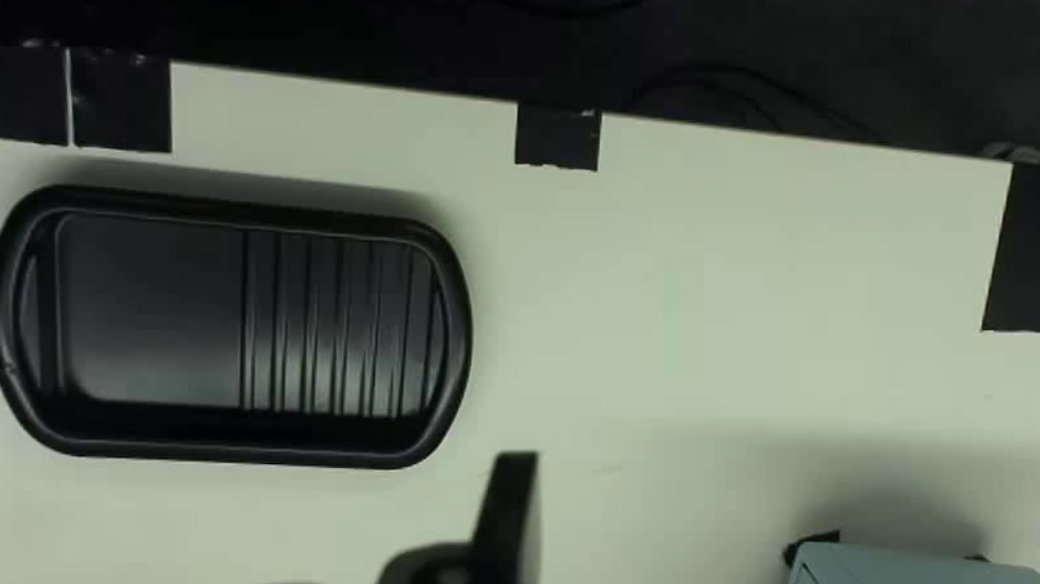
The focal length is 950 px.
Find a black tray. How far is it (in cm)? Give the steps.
Position in the image: (225, 331)
Endpoints: (219, 460), (236, 204)
Span in pixels = √((236 − 219)² + (460 − 204)²) = 257 px
True span ≈ 14.9 cm
Depth = focal length × true span / span in pixels = 950 × 14.9 / 257 = 55.1 cm
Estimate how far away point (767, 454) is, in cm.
64.5
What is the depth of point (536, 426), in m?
0.61
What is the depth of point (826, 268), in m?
0.61
